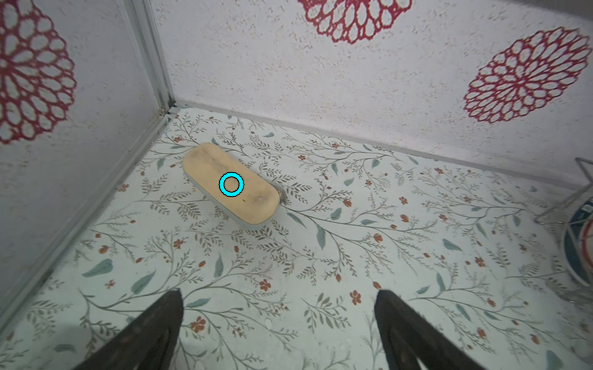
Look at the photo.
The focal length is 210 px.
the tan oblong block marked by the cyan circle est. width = 0.075 meters
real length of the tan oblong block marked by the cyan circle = 0.174 meters
